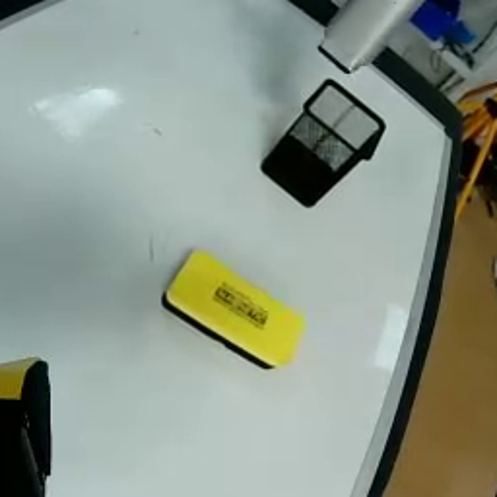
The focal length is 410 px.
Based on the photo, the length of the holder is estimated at 0.120 metres.
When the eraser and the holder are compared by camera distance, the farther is the holder.
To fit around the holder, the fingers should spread 0.072 metres.
